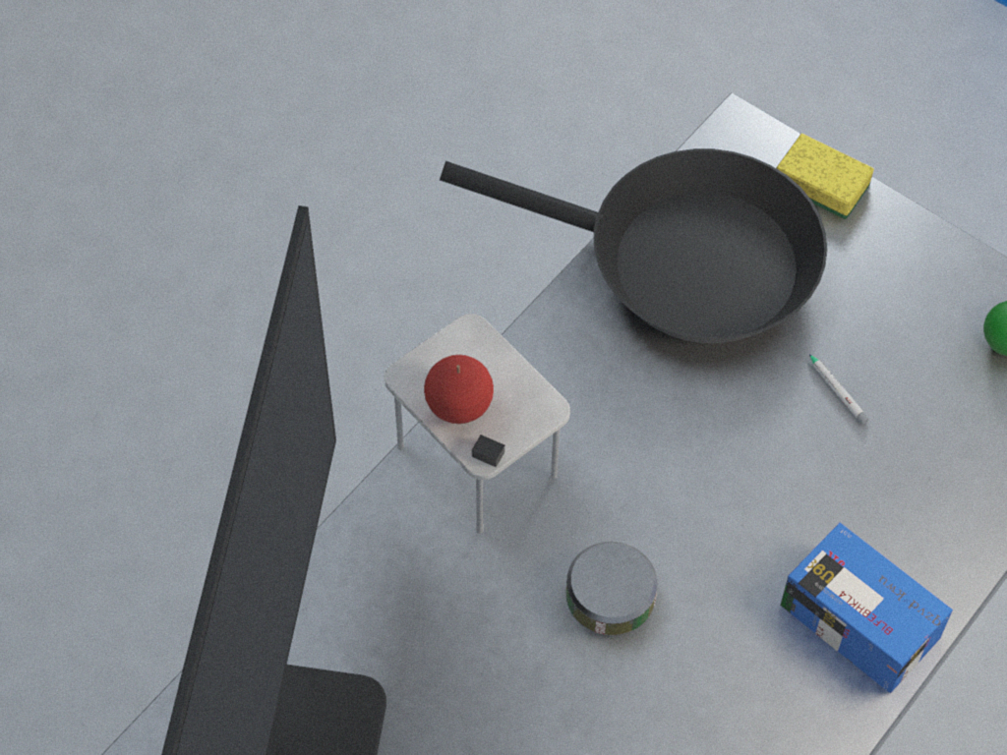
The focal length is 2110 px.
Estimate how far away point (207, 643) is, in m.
1.480
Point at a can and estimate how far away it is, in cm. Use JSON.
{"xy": [611, 588], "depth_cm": 196.6}
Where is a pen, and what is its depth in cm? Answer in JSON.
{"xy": [839, 390], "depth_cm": 211.2}
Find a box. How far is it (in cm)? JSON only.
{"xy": [865, 607], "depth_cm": 192.6}
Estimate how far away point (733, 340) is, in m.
2.142
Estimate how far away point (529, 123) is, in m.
3.181
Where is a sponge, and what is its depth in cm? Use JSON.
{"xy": [826, 175], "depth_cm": 223.0}
